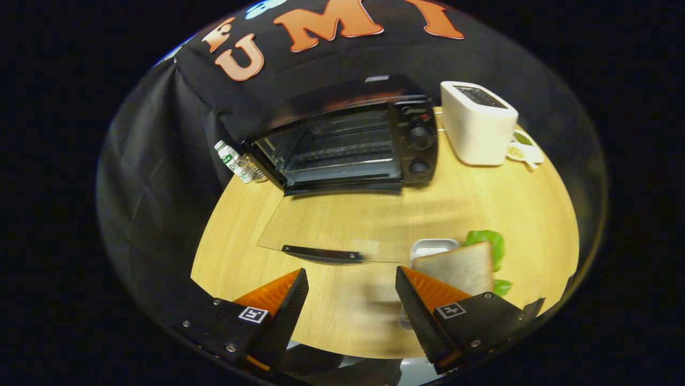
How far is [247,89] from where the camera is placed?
0.529 meters

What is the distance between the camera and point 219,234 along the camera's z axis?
41.8 cm

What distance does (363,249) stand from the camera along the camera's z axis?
0.897ft

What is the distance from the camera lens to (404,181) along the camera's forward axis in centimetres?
27.5

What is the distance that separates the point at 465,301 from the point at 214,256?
56.5cm

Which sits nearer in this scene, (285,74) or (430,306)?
(430,306)

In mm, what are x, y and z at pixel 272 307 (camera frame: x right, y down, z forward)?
(-45, 73, 78)

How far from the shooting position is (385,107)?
174mm

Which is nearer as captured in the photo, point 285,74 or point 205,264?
point 205,264

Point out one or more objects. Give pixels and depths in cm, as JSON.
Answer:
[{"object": "small metal tray", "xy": [431, 247], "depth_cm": 21.3}, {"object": "black handle bar", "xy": [322, 254], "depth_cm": 25.1}, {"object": "white slot toaster", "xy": [478, 123], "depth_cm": 20.1}, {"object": "round light-wood table", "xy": [342, 316], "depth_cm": 21.5}]

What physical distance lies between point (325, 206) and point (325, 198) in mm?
21

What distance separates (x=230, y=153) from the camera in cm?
40.4

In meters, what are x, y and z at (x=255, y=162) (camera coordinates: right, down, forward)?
(-0.171, -0.080, 0.286)

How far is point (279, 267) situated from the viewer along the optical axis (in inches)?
11.72

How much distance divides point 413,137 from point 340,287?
0.881 feet

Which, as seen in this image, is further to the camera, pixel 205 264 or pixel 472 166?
pixel 205 264

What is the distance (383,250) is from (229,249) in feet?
1.271

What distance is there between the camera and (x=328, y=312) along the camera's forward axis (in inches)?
8.85
